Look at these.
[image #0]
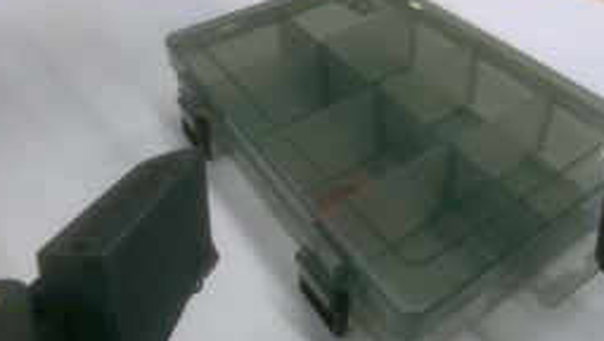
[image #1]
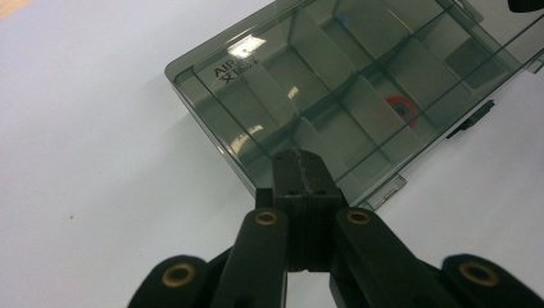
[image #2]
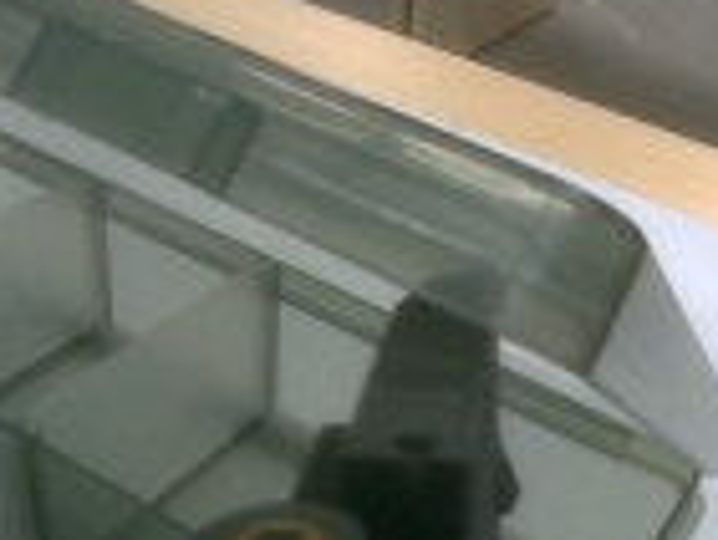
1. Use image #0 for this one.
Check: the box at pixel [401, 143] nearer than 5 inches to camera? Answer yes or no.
no
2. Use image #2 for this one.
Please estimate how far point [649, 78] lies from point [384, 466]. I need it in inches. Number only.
83.3
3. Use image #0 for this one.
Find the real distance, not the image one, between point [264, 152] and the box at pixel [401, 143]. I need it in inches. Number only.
2.7
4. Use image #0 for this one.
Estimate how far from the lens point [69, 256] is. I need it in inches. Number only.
2.6
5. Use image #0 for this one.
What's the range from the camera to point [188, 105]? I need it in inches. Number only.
10.2
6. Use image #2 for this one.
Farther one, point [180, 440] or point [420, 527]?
point [180, 440]
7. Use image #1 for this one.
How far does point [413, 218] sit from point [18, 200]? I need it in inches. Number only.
10.8
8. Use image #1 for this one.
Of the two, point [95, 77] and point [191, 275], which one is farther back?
point [95, 77]
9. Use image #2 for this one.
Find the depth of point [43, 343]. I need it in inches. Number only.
10.3
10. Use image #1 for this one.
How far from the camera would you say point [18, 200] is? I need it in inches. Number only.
7.4
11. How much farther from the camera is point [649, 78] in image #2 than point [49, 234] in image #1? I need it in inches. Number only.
74.6
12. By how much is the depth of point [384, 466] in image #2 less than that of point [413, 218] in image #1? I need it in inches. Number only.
5.0
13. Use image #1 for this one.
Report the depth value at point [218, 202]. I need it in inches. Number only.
7.7
